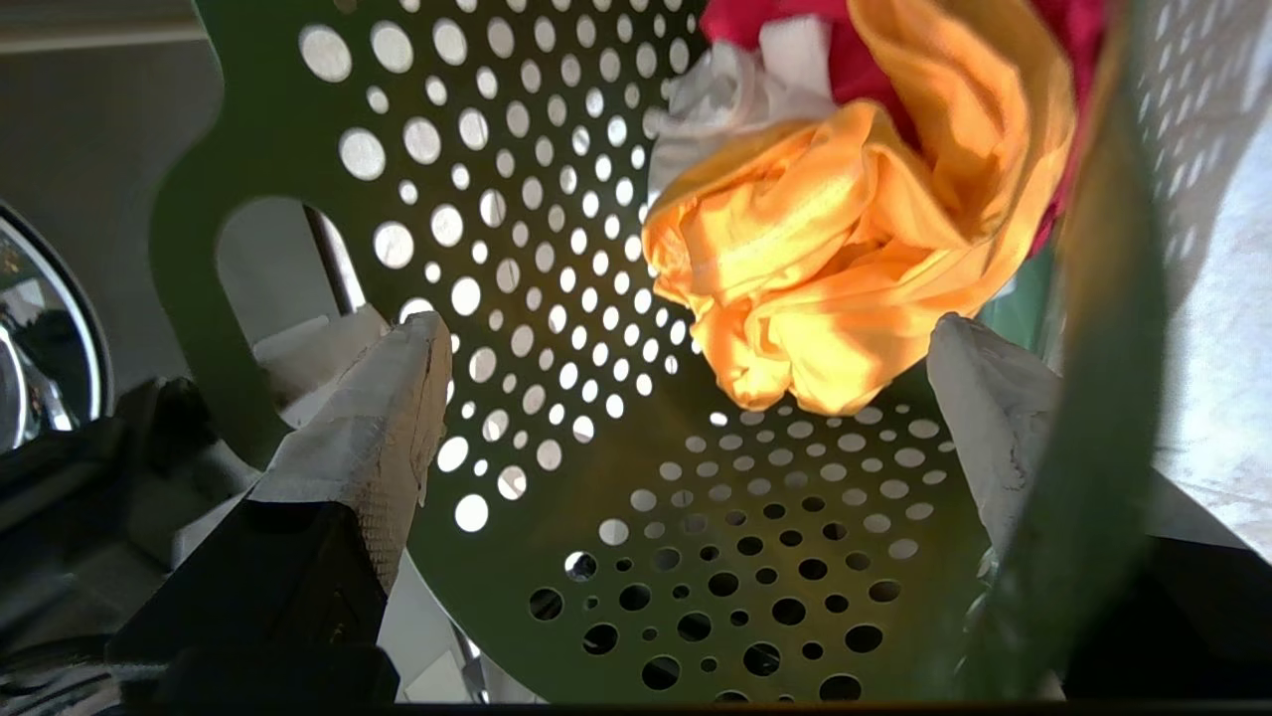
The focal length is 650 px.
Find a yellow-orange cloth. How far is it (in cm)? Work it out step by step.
Position in the image: (832, 235)
Opposite edges: (798, 122), (984, 300)
Size in pixels = sqrt((984 - 798)^2 + (300 - 122)^2) = 257 px
Physical size: about 11.1 cm
Depth = focal length * physical size / size in pixels = 650 * 11.1 / 257 = 28.1 cm
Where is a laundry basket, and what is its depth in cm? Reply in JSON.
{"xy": [682, 550], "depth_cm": 36.2}
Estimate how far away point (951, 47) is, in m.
0.239
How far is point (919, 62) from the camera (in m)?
0.244
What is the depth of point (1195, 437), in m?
0.366
